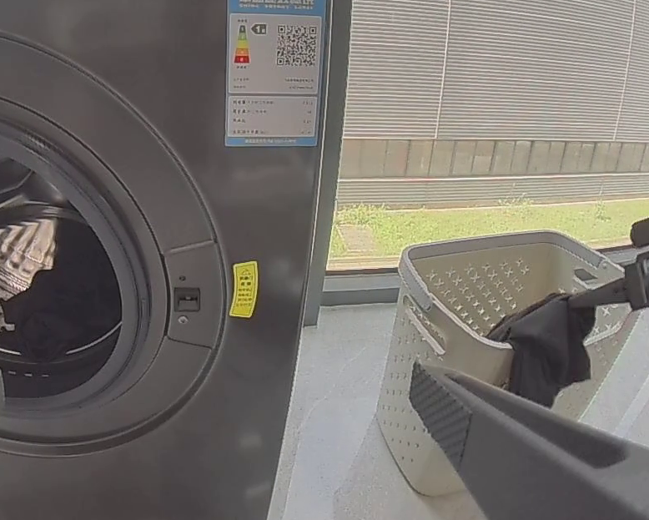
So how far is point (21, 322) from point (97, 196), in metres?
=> 0.261 metres
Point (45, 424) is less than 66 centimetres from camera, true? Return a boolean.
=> true
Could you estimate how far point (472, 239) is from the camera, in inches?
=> 30.6 inches
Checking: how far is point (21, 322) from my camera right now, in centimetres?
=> 42.9 centimetres
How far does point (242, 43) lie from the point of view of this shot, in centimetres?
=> 25.5 centimetres
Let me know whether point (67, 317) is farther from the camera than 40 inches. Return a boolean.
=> false
